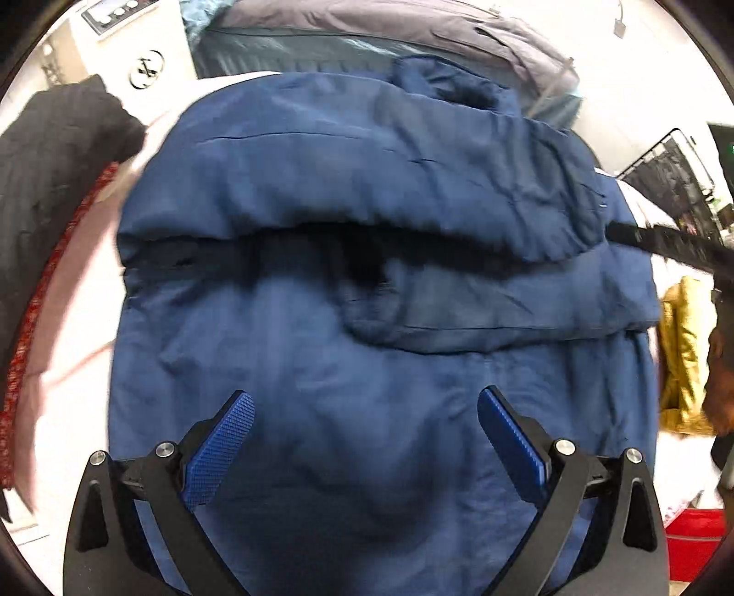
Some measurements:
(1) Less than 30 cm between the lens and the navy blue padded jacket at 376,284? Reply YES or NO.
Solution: YES
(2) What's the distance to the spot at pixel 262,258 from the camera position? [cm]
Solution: Around 18.5 cm
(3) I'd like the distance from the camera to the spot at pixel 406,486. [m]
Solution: Around 0.150 m
